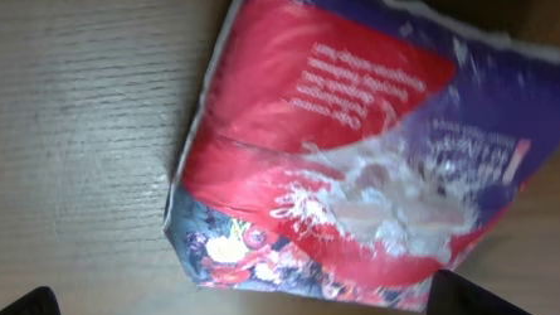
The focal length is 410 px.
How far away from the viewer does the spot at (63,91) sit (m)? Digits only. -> 0.16
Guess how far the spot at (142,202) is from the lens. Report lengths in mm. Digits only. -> 199
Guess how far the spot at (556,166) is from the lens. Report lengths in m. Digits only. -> 0.25
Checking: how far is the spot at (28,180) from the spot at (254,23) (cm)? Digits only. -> 13
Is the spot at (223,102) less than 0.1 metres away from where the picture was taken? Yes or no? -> No.
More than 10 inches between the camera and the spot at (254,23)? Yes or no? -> No.
